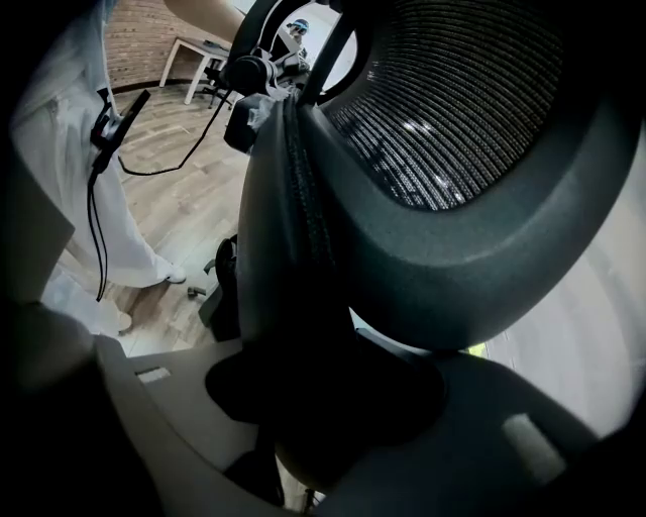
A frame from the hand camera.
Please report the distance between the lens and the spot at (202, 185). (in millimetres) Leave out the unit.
1004
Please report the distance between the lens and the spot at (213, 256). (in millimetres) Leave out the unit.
875
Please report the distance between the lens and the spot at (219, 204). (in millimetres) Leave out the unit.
1058
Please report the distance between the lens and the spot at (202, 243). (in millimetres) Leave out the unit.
857
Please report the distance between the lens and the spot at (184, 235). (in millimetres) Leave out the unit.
790
